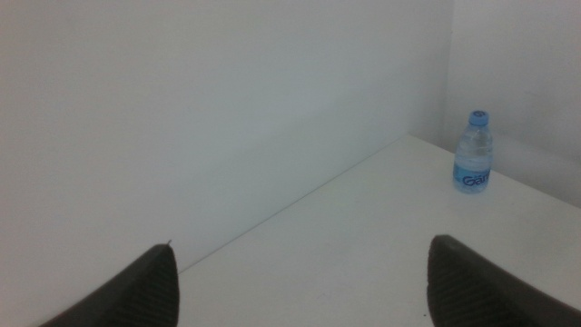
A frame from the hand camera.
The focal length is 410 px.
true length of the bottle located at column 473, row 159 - 16 centimeters
